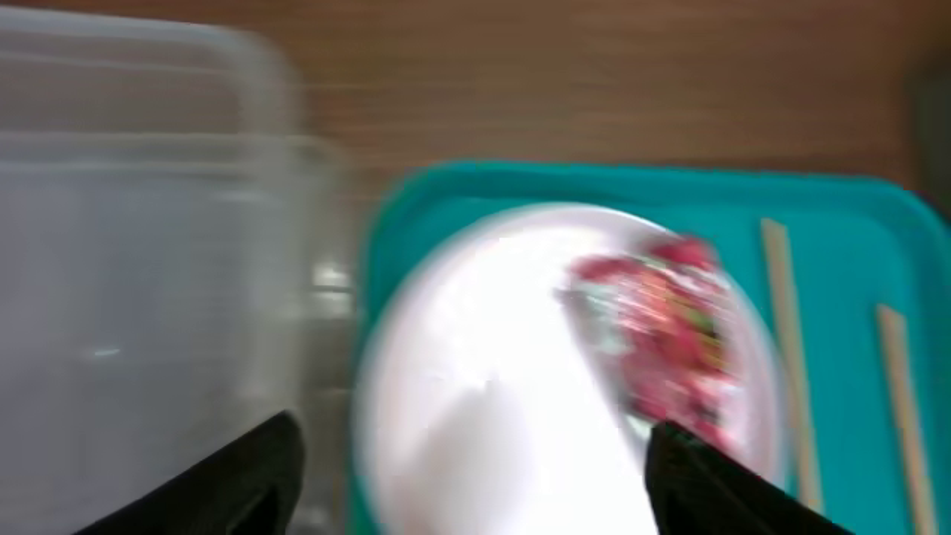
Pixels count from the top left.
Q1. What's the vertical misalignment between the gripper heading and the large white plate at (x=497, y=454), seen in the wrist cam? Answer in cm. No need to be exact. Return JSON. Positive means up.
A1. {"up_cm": -10}

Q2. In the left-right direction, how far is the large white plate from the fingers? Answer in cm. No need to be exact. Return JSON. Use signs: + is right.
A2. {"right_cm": 1}

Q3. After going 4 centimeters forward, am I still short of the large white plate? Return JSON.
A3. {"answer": true}

